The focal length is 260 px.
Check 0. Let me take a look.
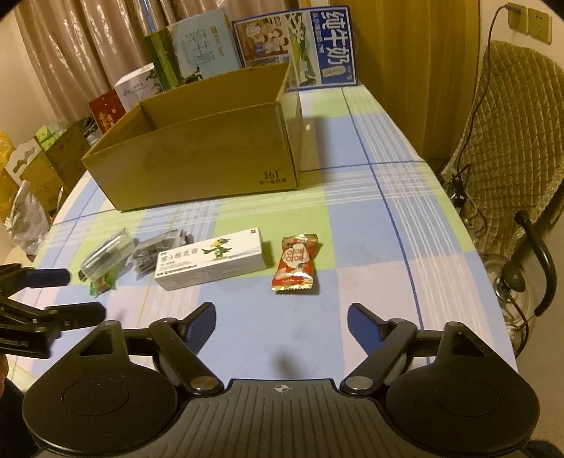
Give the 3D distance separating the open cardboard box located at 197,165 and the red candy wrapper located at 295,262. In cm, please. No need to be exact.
19 centimeters
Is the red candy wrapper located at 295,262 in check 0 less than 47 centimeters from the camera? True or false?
true
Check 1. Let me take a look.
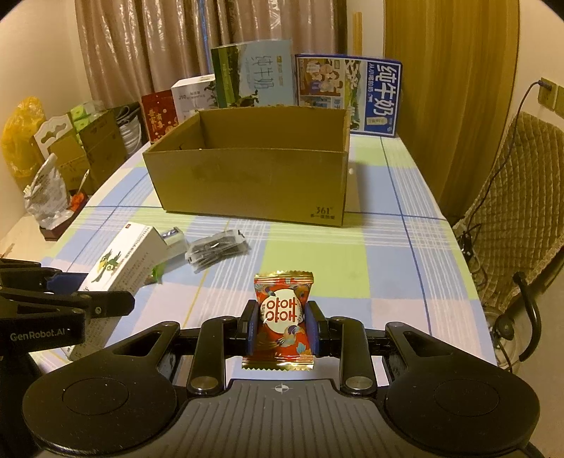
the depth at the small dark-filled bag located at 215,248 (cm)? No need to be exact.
36 centimeters
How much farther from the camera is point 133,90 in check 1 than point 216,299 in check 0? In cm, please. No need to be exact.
109 centimeters
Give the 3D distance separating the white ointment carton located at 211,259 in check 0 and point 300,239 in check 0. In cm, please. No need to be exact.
9 centimeters
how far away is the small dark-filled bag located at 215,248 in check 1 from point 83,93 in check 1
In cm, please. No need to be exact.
206 centimeters
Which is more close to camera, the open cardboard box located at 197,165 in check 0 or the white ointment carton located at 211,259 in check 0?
the white ointment carton
